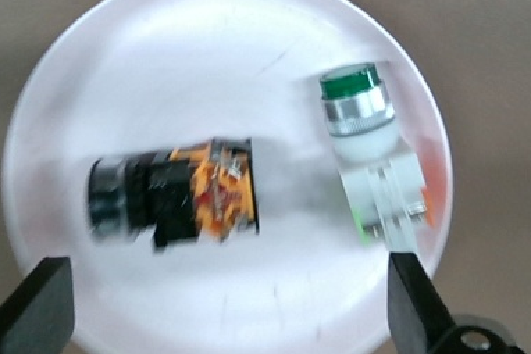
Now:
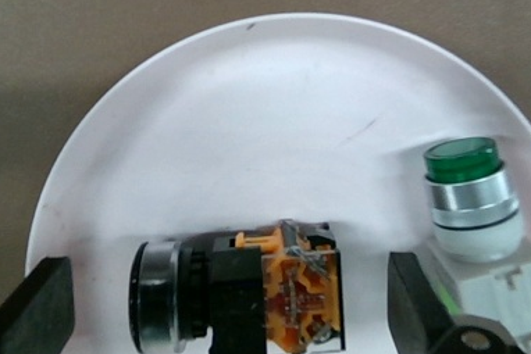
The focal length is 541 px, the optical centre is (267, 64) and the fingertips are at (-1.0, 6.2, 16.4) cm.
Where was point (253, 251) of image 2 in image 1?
[183, 162]
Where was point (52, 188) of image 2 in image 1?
[21, 121]
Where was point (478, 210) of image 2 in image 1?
[359, 119]
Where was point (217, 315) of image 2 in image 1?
[156, 211]
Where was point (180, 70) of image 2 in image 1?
[117, 19]
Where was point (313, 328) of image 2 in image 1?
[233, 218]
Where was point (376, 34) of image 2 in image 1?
out of view
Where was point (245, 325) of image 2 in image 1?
[177, 217]
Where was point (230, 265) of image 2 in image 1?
[164, 173]
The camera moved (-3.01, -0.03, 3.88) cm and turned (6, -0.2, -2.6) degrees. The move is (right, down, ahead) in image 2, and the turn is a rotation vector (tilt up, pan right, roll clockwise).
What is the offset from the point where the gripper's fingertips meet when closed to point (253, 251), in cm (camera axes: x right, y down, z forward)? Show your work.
Match in image 1: (183, 162)
Lens distortion: small
Without the rotation = (183, 162) rotated by (-6, 0.2, 2.6) degrees = (177, 218)
Disparity in x = 177 − 253 = -76 px
Pixels from centre = 177 − 267 = -90 px
Depth = (focal length × move right − pixels from centre × move ahead) / disparity = (541 × (-3.01) − (-90) × 3.88) / (-76) = (-1628.41 − (-349.2)) / (-76) = -1279.21 / (-76) = 16.8 cm
Right of the camera = (x − centre x) × depth / focal length = (253 − 267) × 16.8 / 541 = -0.4 cm
Down from the camera = (y − centre y) × depth / focal length = (251 − 64) × 16.8 / 541 = 5.8 cm
Offset = (right, down, depth) − fingertips = (-0.4, 5.8, 16.8) − (-1.0, 6.2, 16.4) = (0.6, -0.4, 0.4) cm
If I closed now, would that point be between the fingertips? yes
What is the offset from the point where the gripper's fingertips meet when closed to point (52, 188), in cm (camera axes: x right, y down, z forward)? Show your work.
Match in image 1: (21, 121)
Lens distortion: small
Without the rotation = (21, 121) rotated by (-6, 0.2, 2.6) degrees = (16, 168)
Disparity in x = 16 − 52 = -36 px
Pixels from centre = 16 − 267 = -251 px
Depth = (focal length × move right − pixels from centre × move ahead) / disparity = (541 × (-3.01) − (-251) × 3.88) / (-36) = (-1628.41 − (-973.88)) / (-36) = -654.53 / (-36) = 18.2 cm
Right of the camera = (x − centre x) × depth / focal length = (52 − 267) × 18.2 / 541 = -7.2 cm
Down from the camera = (y − centre y) × depth / focal length = (188 − 64) × 18.2 / 541 = 4.2 cm
Offset = (right, down, depth) − fingertips = (-7.2, 4.2, 18.2) − (-1.0, 6.2, 16.4) = (-6.2, -2.0, 1.8) cm
If I closed now, would that point be between the fingertips? no
